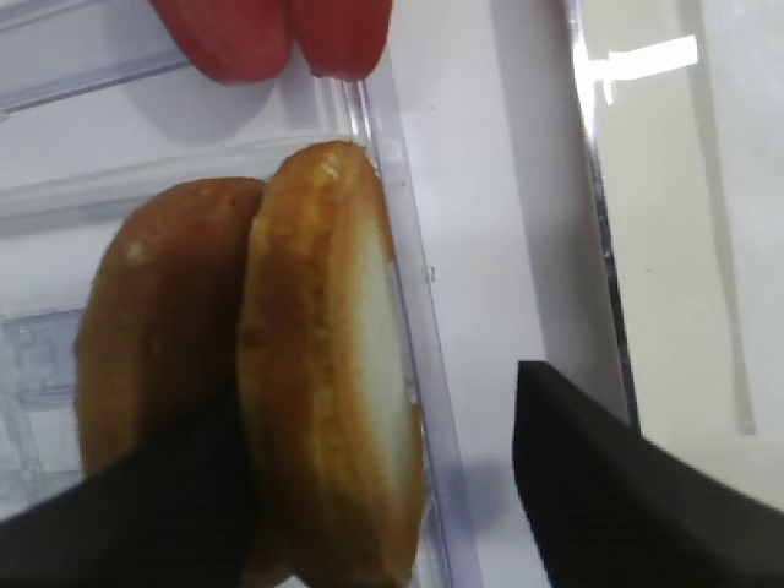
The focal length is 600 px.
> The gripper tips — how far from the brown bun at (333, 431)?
0.026 m.
